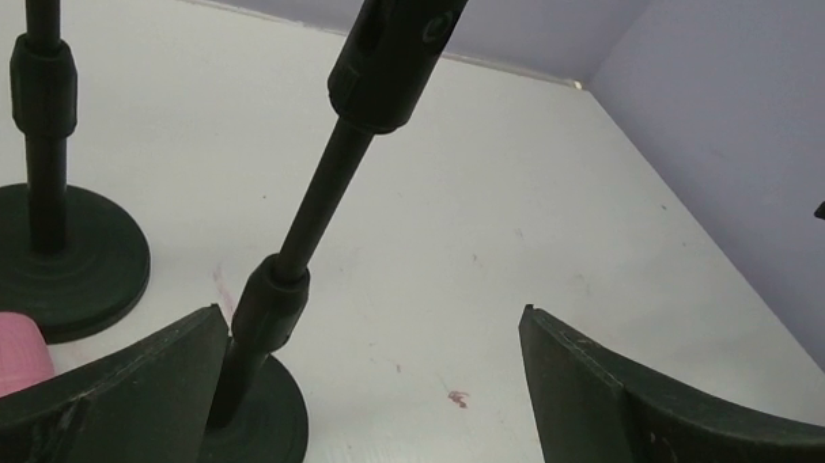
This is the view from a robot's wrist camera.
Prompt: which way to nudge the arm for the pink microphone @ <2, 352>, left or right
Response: Left

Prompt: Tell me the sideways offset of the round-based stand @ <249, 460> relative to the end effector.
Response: Left: 2.8 inches

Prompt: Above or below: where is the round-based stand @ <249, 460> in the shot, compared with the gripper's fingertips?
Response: Below

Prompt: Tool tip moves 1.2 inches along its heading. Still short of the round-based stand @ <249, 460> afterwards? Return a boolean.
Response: False

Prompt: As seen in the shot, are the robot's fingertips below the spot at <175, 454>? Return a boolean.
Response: False

